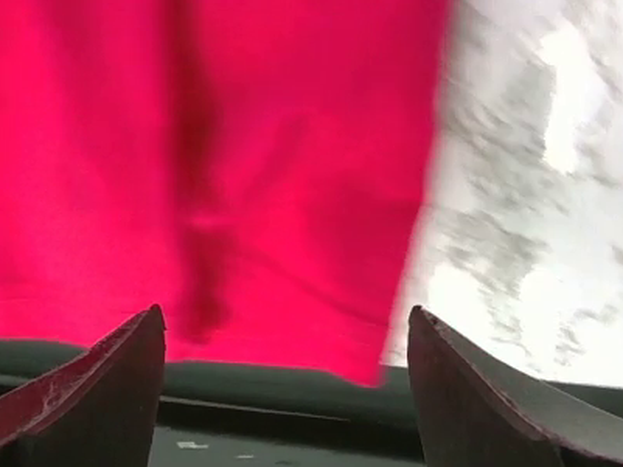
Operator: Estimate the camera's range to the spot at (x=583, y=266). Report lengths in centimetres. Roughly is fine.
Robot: The camera sees the spot at (x=583, y=266) at a depth of 19cm.
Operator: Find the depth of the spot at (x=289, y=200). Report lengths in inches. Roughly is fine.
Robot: The camera is separated from the spot at (x=289, y=200) by 8in.
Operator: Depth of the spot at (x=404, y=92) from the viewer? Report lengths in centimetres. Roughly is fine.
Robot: The distance between the lens and the spot at (x=404, y=92) is 18cm.
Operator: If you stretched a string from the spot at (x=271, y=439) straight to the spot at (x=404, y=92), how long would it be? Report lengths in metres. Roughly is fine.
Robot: The distance separating the spot at (x=271, y=439) and the spot at (x=404, y=92) is roughly 0.15m.
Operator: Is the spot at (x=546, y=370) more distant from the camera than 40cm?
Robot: no
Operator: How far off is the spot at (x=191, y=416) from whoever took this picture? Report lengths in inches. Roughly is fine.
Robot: The spot at (x=191, y=416) appears at a camera distance of 10in.
